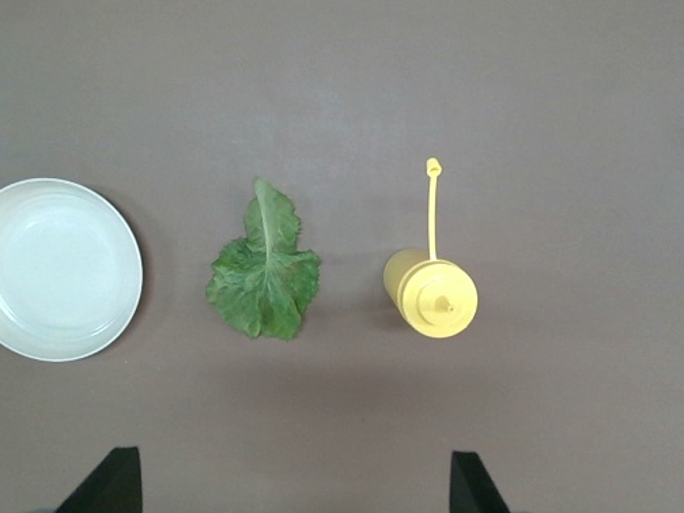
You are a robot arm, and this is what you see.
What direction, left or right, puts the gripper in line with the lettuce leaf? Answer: left
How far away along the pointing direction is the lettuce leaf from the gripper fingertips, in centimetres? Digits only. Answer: 41.3
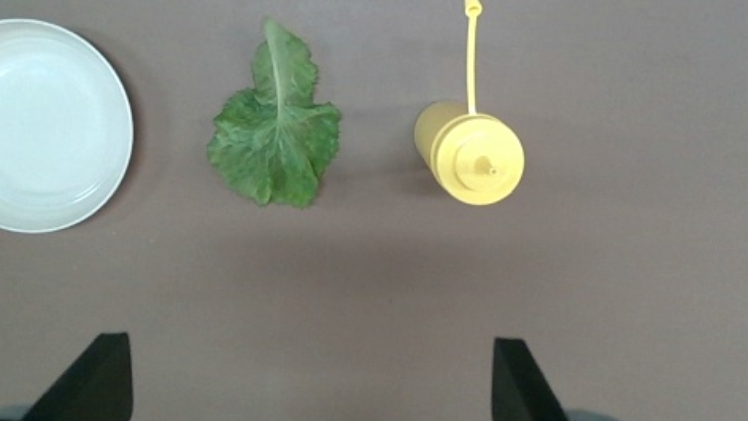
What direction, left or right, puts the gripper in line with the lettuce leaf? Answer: left
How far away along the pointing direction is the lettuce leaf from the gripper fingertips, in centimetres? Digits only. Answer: 41.4
